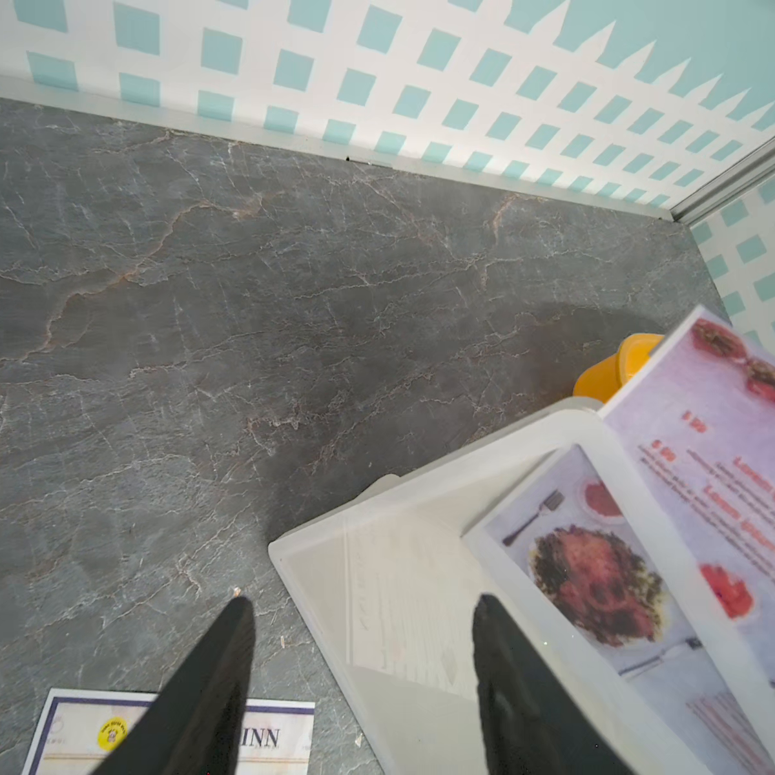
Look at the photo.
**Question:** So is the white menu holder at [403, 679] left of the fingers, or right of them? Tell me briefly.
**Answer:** Right for the white menu holder at [403, 679].

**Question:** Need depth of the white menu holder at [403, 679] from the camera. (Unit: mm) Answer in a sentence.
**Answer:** It's about 225 millimetres away.

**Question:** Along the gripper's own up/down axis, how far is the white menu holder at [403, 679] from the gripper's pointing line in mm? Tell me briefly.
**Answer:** 145 millimetres down relative to the gripper axis.

